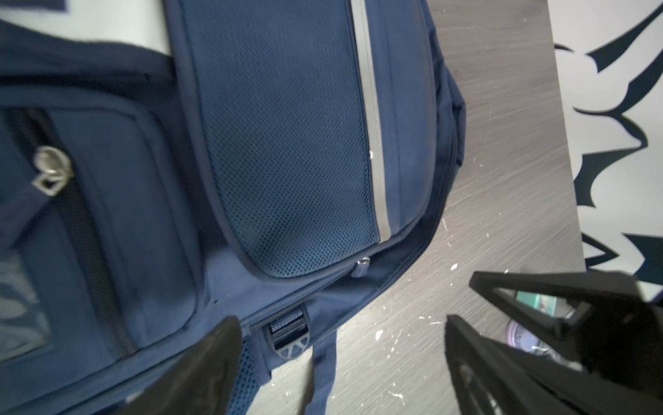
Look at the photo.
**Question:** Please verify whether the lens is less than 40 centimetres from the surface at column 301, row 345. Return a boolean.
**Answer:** True

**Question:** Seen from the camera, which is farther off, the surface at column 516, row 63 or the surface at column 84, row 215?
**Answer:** The surface at column 516, row 63.

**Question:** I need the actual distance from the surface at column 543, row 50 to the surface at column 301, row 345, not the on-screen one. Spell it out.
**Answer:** Sixty-two centimetres.

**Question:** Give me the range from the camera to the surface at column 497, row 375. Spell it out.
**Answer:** Seven centimetres.

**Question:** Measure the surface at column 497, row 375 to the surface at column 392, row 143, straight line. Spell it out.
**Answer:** Thirteen centimetres.

